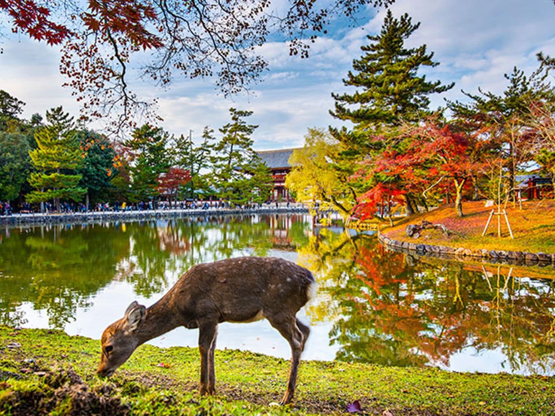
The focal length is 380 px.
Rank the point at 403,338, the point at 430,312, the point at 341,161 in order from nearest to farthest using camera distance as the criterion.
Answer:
1. the point at 403,338
2. the point at 430,312
3. the point at 341,161

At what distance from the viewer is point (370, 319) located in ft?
27.1

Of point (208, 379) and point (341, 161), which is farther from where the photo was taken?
point (341, 161)

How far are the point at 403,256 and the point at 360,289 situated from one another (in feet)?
21.6

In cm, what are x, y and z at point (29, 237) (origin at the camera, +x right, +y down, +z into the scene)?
(-1445, 172, 2197)

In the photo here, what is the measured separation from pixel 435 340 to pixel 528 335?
188 centimetres

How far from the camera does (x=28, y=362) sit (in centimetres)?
333

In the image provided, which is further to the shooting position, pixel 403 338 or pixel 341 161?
pixel 341 161

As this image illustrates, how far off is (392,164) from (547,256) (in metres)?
8.79

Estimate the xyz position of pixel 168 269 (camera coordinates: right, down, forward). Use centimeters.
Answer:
(-403, 225, 1398)

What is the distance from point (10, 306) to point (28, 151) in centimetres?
3158

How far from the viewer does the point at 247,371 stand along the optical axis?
486 cm

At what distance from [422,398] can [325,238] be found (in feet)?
66.3

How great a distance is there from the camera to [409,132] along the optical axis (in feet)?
70.2

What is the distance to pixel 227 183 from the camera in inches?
1791

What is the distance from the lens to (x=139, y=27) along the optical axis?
4928 mm

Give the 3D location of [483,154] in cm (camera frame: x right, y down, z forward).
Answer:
(1211, -315, 2270)

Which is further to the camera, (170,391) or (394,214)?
(394,214)

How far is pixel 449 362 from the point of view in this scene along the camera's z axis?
6.13 m

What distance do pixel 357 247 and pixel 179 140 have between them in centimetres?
3378

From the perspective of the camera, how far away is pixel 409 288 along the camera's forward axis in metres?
11.2

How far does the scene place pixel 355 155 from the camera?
2425 cm

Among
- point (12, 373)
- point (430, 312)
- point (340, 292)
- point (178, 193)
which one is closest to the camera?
point (12, 373)
